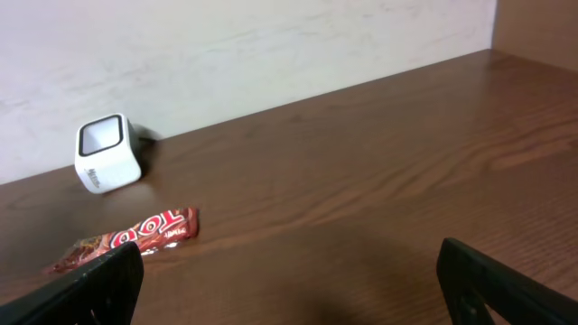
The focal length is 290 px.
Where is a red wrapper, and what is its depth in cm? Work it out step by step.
Pixel: (169, 227)
Endpoints: (49, 269), (197, 219)
Size in pixels = sqrt((197 - 49)**2 + (269 - 219)**2) = 156 px
Physical size ~ 19.0 cm
Depth = focal length * physical size / size in pixels = 290 * 19.0 / 156 = 35.3 cm
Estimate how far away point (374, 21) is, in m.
0.552
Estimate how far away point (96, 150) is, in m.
0.467
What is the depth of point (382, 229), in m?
0.291
